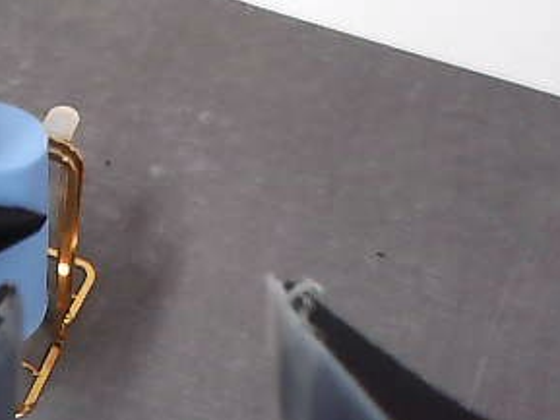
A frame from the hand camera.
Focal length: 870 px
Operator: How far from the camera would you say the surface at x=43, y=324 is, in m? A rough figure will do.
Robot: Roughly 0.56 metres from the viewpoint.
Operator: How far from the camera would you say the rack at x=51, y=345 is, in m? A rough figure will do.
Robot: Roughly 0.55 metres from the viewpoint.
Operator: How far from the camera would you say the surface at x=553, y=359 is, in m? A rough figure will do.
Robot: Roughly 0.66 metres from the viewpoint.
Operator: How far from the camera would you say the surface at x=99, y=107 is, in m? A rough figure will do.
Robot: Roughly 0.72 metres from the viewpoint.
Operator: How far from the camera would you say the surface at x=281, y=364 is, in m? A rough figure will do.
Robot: Roughly 0.13 metres from the viewpoint.
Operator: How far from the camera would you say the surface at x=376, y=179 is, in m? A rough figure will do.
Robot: Roughly 0.75 metres from the viewpoint.
